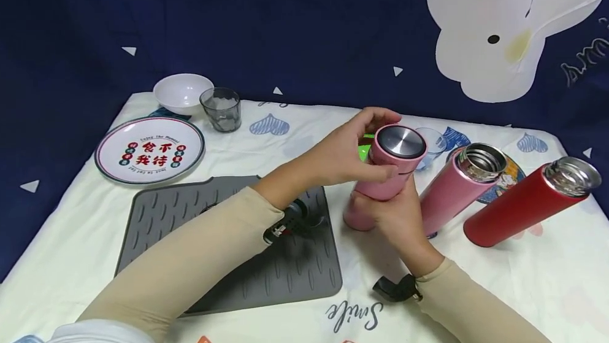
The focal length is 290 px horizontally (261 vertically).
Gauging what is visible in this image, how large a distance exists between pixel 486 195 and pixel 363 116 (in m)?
0.38

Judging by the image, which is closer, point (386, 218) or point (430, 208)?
point (386, 218)

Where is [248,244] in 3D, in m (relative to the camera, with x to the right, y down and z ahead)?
(-0.062, 0.090, 0.319)

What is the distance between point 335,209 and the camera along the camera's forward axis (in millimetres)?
503

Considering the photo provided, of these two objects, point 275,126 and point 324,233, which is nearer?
point 324,233

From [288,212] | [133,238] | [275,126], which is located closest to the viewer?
[288,212]

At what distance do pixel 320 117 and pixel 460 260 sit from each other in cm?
42.3

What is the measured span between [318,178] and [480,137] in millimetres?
538

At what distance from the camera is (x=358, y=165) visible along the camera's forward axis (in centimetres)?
30.3

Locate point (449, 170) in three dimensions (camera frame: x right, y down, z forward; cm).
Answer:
(20.0, -0.1, 38.3)

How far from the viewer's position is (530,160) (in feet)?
2.06

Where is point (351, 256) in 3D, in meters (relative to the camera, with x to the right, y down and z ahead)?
(0.075, 0.153, 0.454)

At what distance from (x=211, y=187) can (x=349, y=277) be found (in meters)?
0.29

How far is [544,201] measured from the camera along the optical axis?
36.4 cm

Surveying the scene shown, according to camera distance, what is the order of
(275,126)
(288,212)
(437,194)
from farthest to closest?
1. (275,126)
2. (437,194)
3. (288,212)

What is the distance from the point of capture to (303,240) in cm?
45.9

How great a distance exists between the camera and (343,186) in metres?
0.55

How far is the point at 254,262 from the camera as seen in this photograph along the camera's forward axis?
0.43m

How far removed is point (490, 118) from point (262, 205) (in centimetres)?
64.2

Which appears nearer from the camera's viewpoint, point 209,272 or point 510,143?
point 209,272

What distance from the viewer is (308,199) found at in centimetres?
51.2

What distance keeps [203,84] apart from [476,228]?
61.4cm

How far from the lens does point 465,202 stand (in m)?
0.38
